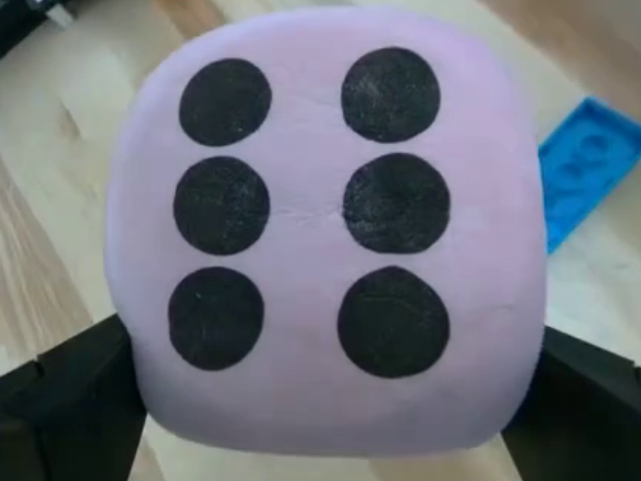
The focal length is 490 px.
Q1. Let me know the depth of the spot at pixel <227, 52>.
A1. 8.4 centimetres.

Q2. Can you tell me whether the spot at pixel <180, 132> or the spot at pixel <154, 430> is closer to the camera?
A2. The spot at pixel <180, 132>.

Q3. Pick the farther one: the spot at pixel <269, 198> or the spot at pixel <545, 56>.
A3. The spot at pixel <545, 56>.

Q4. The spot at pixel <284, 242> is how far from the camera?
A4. 8.1 centimetres.

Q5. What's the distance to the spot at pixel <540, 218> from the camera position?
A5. 8.1 centimetres.

